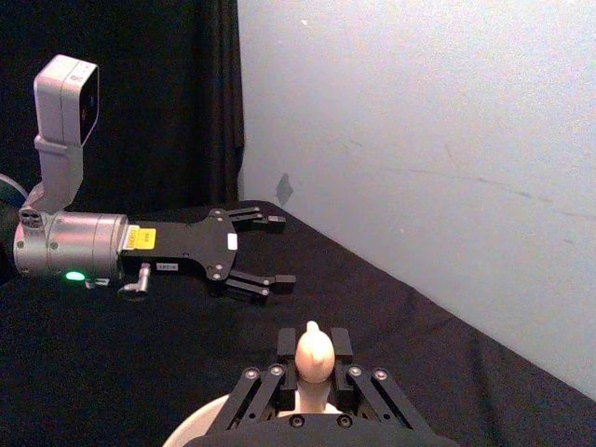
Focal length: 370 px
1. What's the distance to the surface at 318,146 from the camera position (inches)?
26.5 inches
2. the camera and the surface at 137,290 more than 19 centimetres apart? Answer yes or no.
yes
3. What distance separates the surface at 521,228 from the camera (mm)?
392 millimetres
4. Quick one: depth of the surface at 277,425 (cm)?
9.7 centimetres
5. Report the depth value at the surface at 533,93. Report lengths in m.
0.361 metres
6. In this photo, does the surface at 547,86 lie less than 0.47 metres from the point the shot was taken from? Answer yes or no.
yes
